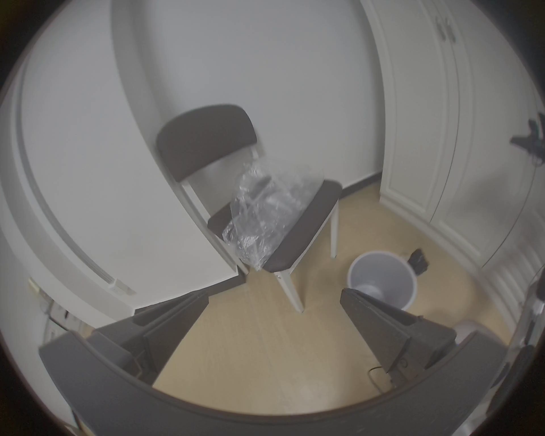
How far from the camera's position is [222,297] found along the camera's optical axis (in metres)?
0.721

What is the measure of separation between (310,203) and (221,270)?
1.703 ft

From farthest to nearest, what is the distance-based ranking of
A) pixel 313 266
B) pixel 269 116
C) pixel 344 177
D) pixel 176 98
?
pixel 344 177
pixel 313 266
pixel 269 116
pixel 176 98

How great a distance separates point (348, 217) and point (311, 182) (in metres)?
0.621

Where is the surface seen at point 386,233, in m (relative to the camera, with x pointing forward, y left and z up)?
(0.731, -0.683, -0.088)

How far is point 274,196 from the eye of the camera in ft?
1.248

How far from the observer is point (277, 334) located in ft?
1.712

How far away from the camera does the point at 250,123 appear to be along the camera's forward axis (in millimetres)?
558

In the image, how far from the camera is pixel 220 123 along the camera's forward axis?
18.29 inches

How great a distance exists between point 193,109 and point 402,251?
4.055ft

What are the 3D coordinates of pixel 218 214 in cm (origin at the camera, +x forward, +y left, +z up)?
(52.7, 20.1, 1.6)

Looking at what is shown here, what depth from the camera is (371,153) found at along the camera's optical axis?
0.932 m

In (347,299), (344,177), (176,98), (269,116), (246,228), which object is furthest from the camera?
(344,177)

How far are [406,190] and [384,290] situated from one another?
58.9 centimetres

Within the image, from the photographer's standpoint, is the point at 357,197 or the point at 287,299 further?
the point at 357,197

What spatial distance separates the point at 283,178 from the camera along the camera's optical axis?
1.354ft

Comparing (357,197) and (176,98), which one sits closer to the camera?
(176,98)

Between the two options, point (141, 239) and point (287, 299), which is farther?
point (287, 299)

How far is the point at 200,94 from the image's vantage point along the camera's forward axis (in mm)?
467

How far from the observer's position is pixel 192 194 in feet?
1.559

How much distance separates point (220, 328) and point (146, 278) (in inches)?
17.42

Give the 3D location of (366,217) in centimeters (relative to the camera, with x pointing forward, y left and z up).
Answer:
(87.3, -62.7, 1.0)

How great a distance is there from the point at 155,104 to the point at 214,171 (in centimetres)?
41.5
